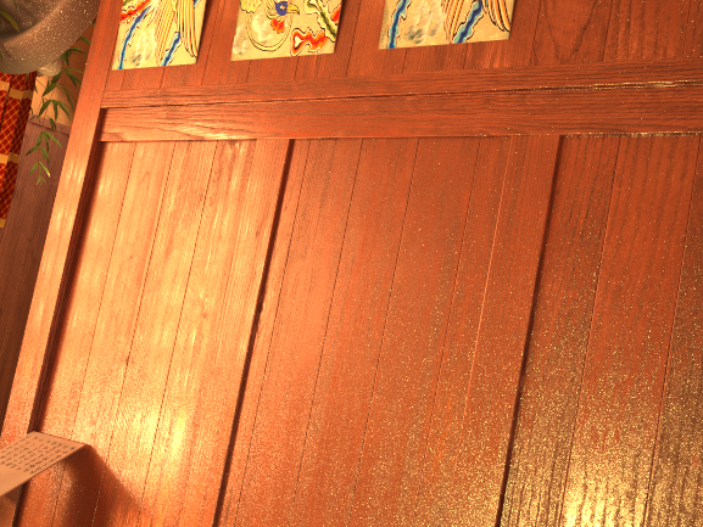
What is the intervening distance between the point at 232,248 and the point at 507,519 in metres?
1.09

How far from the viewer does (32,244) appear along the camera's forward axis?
5.91m

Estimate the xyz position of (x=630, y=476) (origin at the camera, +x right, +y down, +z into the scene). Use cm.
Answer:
(51, 39, 193)

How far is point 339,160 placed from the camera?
2.63 m

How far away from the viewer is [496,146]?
90.8 inches

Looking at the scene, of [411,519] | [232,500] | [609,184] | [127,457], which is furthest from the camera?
[127,457]

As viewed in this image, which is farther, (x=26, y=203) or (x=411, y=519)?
(x=26, y=203)

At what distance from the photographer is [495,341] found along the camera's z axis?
86.2 inches

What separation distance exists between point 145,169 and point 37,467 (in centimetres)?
85

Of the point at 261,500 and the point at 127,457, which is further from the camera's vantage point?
the point at 127,457

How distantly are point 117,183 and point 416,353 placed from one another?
1.26 metres

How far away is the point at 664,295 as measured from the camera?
6.42 feet

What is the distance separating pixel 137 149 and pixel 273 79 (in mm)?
572

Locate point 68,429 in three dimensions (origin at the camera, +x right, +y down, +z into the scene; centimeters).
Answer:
(-76, 46, 312)

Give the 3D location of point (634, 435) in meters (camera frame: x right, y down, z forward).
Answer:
(0.52, 0.32, 1.94)

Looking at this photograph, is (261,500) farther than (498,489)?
Yes

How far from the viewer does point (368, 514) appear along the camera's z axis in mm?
2336

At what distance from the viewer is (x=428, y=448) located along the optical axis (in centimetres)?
226

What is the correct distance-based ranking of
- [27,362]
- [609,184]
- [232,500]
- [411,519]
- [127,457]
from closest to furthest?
[609,184] < [411,519] < [232,500] < [127,457] < [27,362]

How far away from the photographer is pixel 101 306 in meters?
3.14

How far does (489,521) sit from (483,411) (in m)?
0.22

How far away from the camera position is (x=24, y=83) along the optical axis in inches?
191

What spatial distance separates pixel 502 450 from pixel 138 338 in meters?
1.24
